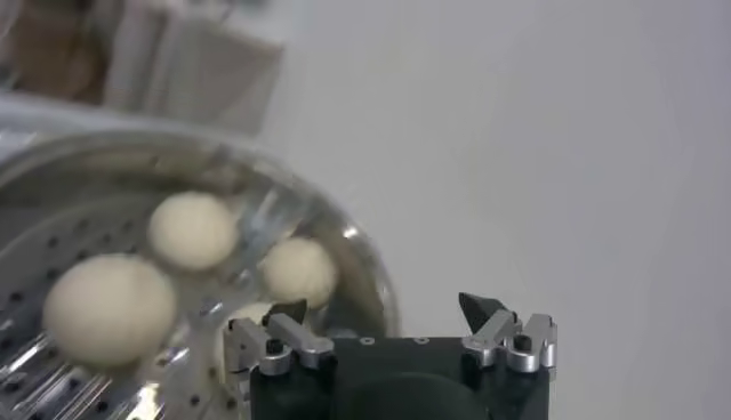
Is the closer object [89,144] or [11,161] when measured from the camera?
[11,161]

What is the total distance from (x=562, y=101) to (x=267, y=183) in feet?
1.134

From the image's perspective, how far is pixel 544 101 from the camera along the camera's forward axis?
1.452 ft

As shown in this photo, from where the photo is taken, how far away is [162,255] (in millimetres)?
326

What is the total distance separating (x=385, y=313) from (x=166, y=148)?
253 mm

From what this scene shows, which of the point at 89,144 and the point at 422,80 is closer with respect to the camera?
the point at 89,144

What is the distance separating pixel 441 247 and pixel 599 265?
198 mm

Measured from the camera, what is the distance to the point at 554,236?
0.425m

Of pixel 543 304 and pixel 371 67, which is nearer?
pixel 543 304

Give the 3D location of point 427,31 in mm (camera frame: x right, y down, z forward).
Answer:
(89, -279, 564)

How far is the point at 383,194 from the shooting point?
2.014ft

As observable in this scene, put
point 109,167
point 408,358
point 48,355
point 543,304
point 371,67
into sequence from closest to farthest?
1. point 408,358
2. point 48,355
3. point 109,167
4. point 543,304
5. point 371,67

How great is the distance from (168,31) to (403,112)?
49.1 centimetres

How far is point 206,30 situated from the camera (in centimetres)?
74.8

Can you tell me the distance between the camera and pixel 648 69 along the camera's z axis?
37.1cm

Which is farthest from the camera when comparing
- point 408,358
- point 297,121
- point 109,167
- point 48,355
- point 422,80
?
point 297,121

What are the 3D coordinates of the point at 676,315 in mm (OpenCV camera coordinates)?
(286, 91, 345)

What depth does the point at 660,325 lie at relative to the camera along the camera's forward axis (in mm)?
353

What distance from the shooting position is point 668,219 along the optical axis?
1.155 feet

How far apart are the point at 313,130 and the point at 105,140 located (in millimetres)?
468

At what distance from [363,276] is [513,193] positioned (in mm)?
223

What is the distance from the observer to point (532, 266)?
0.440 meters

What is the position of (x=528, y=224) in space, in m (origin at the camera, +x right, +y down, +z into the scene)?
(0.191, 0.009, 0.448)
